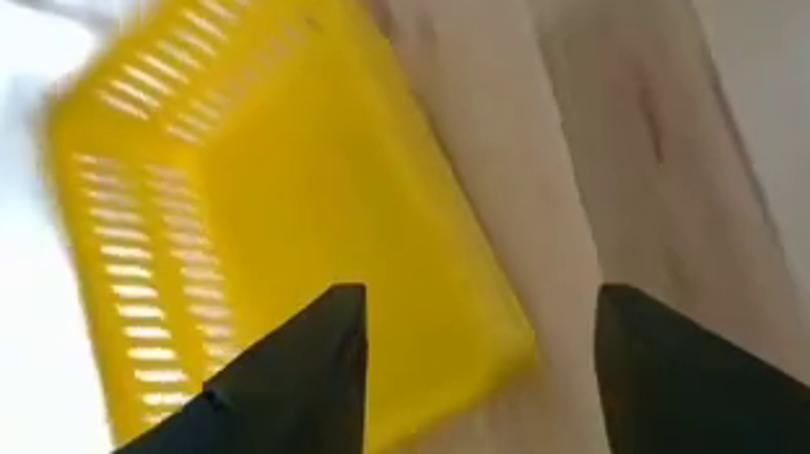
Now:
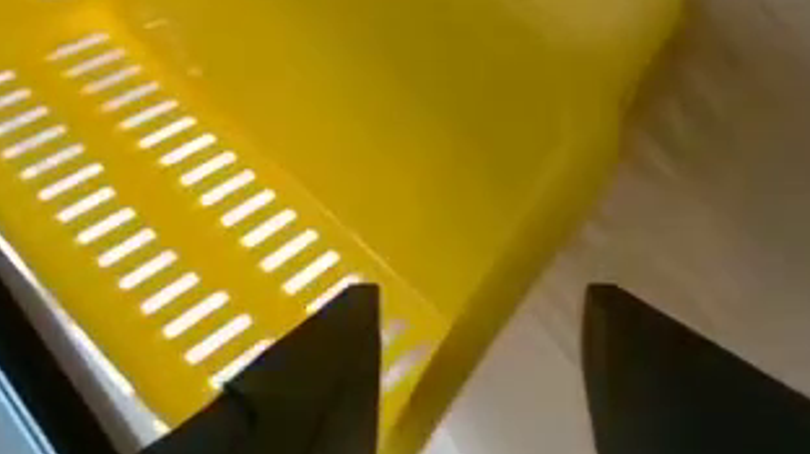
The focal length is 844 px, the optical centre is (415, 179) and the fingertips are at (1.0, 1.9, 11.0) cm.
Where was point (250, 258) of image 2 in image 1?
[213, 355]
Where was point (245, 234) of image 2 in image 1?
[208, 344]
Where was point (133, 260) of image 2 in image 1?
[140, 321]
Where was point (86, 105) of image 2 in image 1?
[155, 210]
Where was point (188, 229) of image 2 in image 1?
[179, 321]
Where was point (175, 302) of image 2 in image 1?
[159, 354]
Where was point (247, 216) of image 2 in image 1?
[213, 335]
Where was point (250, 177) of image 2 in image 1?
[227, 313]
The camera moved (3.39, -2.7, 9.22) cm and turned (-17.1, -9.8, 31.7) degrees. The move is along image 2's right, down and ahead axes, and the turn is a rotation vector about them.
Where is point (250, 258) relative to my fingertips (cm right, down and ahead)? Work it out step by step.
Same point in image 1: (213, 355)
Lens distortion: small
Corrected for the turn = (213, 355) rotated by (17.1, 9.8, -31.7) degrees = (408, 149)
Shift in x = 408 − 250 = 158 px
Pixels from centre = 408 − 415 = -7 px
Depth = (focal length × move right − pixels from centre × move ahead) ÷ shift = (844 × 3.39 − (-7) × 9.22) ÷ 158 = (2861.16 − (-64.54)) ÷ 158 = 2925.7 ÷ 158 = 18.5 cm
Right of the camera = (x − centre x) × depth ÷ focal length = (250 − 415) × 18.5 ÷ 844 = -3.6 cm
Down from the camera = (y − centre y) × depth ÷ focal length = (258 − 179) × 18.5 ÷ 844 = 1.7 cm
Offset = (right, down, depth) − fingertips = (-3.6, 1.7, 18.5) − (1.0, 1.9, 11.0) = (-4.6, -0.2, 7.5) cm
Between the fingers? no
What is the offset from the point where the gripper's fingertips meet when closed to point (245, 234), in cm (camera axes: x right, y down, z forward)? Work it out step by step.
Same point in image 1: (208, 344)
Lens distortion: small
Corrected for the turn = (208, 344) rotated by (17.1, 9.8, -31.7) degrees = (398, 143)
Shift in x = 398 − 245 = 153 px
Pixels from centre = 398 − 415 = -17 px
Depth = (focal length × move right − pixels from centre × move ahead) ÷ shift = (844 × 3.39 − (-17) × 9.22) ÷ 153 = (2861.16 − (-156.74)) ÷ 153 = 3017.9 ÷ 153 = 19.7 cm
Right of the camera = (x − centre x) × depth ÷ focal length = (245 − 415) × 19.7 ÷ 844 = -4.0 cm
Down from the camera = (y − centre y) × depth ÷ focal length = (234 − 179) × 19.7 ÷ 844 = 1.3 cm
Offset = (right, down, depth) − fingertips = (-4.0, 1.3, 19.7) − (1.0, 1.9, 11.0) = (-5.0, -0.6, 8.7) cm
Between the fingers? no
